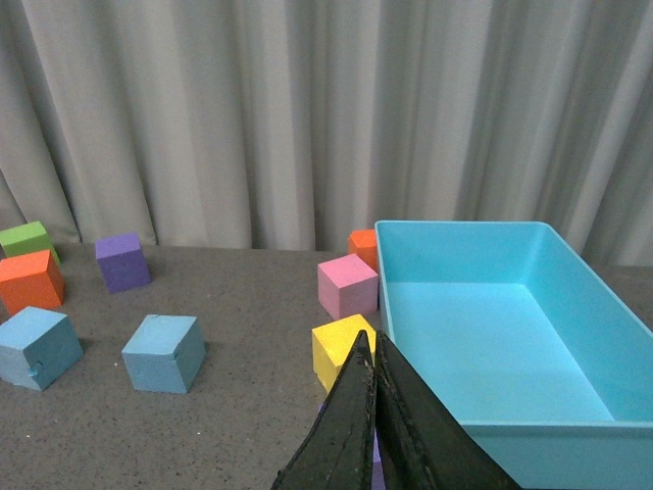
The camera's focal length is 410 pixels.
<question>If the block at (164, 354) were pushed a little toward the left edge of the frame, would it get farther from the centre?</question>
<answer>yes</answer>
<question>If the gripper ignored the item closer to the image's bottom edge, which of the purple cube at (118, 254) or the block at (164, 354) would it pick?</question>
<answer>the purple cube</answer>
